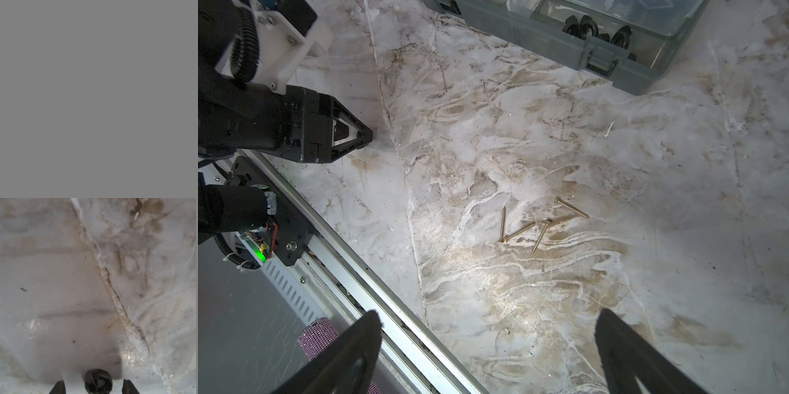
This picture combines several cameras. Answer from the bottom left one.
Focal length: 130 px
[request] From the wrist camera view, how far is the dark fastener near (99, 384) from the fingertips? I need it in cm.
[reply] 0.5
